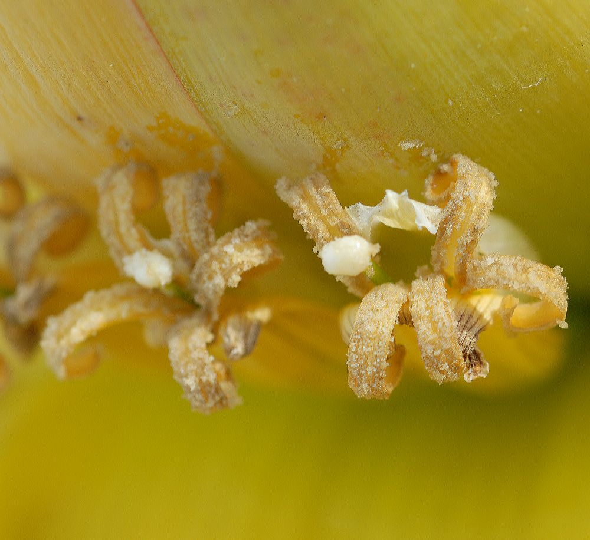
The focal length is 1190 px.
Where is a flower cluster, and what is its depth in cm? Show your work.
Position in the image: (434, 286)
Edge pixels: (278, 194), (564, 326)
Apparent size = sqrt((564 - 278)^2 + (326 - 194)^2) = 315 px
Real size ≈ 1.6 cm
Distance from the camera = focal length * real size / apparent size = 1190 * 1.6 / 315 = 6.0 cm
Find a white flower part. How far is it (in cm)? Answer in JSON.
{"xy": [396, 214], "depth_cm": 6.2}
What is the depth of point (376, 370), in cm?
6.0
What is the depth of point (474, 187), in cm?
6.1
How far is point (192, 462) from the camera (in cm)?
8.2
